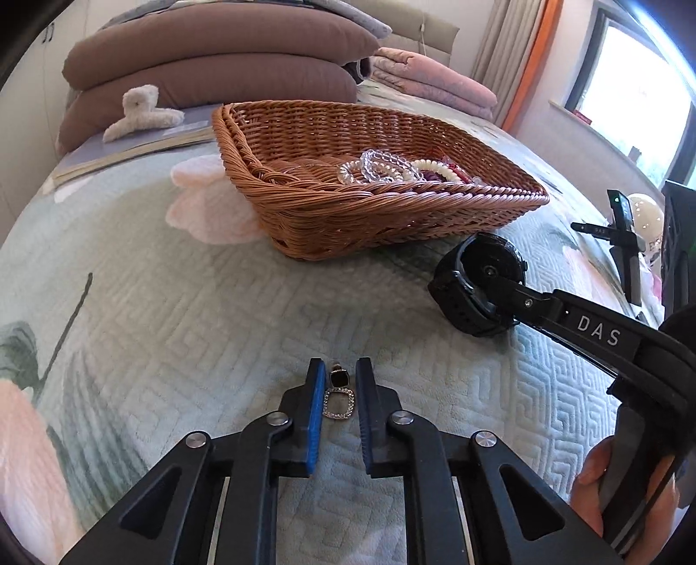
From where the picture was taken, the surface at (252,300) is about 5.5 in away.
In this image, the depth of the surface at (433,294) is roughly 6.3 in.
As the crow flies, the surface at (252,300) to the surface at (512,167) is 11.5 in.
